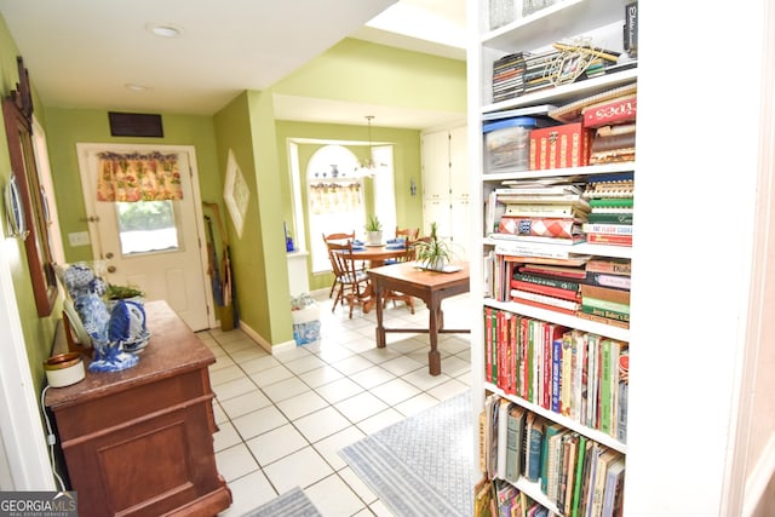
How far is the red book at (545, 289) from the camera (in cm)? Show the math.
Opposite edges: (510, 284), (580, 297)
Physical size ≈ 23.8 cm
Size in pixels = √((580 − 510)² + (297 − 284)²) = 71 px
Focal length ≈ 400 px
Distance from the camera = focal length × physical size / size in pixels = 400 × 23.8 / 71 = 134.1 cm
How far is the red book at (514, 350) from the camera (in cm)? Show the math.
Opposite edges: (516, 315), (515, 394)
Physical size ≈ 28.8 cm
Size in pixels = √((516 − 515)² + (394 − 315)²) = 79 px
Distance from the camera = focal length × physical size / size in pixels = 400 × 28.8 / 79 = 145.8 cm
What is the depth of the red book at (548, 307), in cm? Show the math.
Opposite edges: (512, 299), (577, 314)
Physical size ≈ 22.8 cm
Size in pixels = √((577 − 512)² + (314 − 299)²) = 67 px
Distance from the camera = focal length × physical size / size in pixels = 400 × 22.8 / 67 = 136.1 cm
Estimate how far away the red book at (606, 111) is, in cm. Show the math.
Opposite edges: (582, 116), (637, 108)
Physical size ≈ 15.2 cm
Size in pixels = √((637 − 582)² + (116 − 108)²) = 56 px
Distance from the camera = focal length × physical size / size in pixels = 400 × 15.2 / 56 = 108.6 cm
